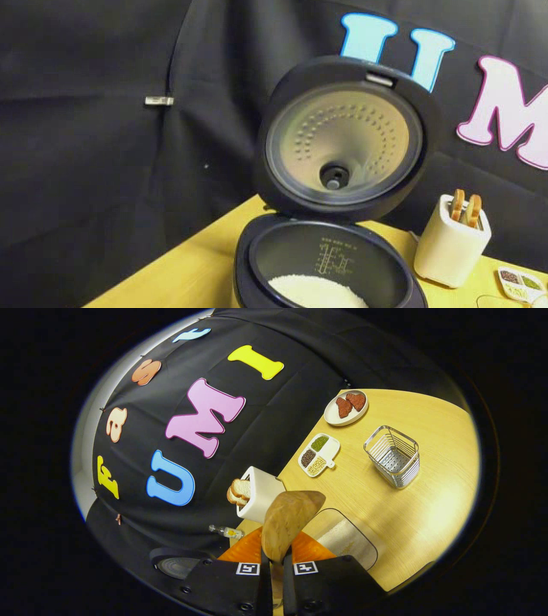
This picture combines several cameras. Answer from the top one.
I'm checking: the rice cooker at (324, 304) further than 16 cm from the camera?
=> yes
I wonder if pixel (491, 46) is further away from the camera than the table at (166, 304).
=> yes
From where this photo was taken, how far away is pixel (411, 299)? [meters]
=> 0.288
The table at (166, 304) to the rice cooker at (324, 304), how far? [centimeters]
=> 24.1
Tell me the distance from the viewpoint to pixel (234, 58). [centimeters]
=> 95.3
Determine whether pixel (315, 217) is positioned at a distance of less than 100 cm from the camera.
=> yes
